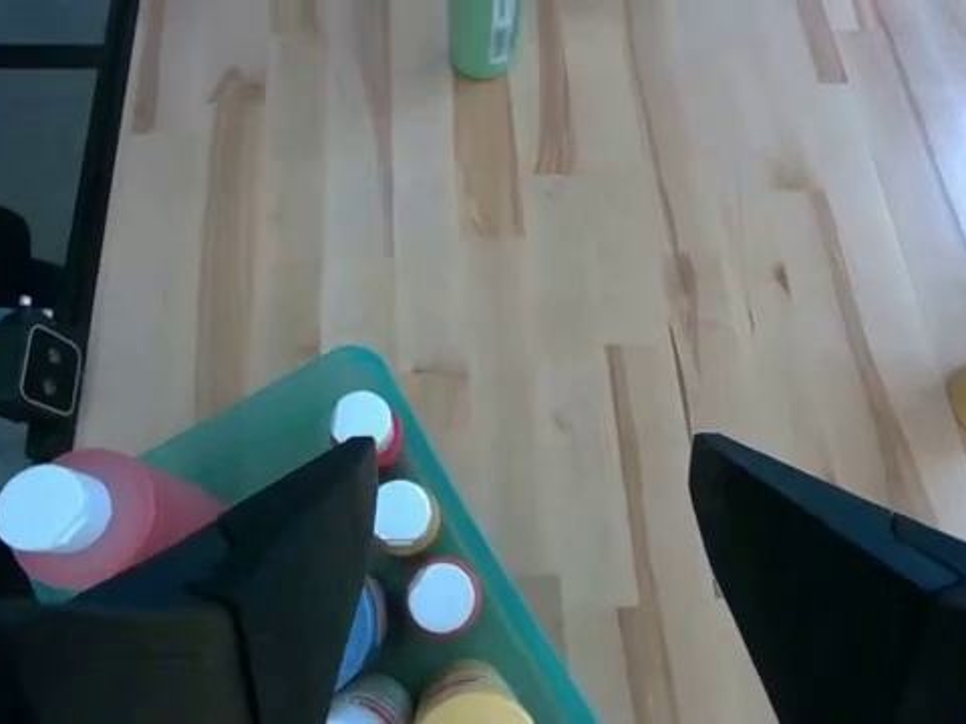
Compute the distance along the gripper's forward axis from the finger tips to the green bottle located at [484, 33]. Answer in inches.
Still 15.5 in.
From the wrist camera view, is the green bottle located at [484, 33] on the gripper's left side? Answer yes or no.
Yes.
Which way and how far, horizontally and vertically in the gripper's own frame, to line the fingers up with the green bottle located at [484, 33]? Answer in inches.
It's 0.6 in left and 4.1 in up.
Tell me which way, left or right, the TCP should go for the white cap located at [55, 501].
Left for the white cap located at [55, 501].
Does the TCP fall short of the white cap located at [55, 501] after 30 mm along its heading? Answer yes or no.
Yes.
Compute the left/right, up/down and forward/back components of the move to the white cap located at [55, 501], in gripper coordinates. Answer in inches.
It's 5.9 in left, 2.4 in down and 3.2 in forward.
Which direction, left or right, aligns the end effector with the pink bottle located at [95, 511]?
Left, as far as I can tell.
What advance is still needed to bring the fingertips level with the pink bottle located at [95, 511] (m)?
I'd say 0.090 m.
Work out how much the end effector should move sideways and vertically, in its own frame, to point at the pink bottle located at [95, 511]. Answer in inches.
It's 5.6 in left and 2.8 in down.
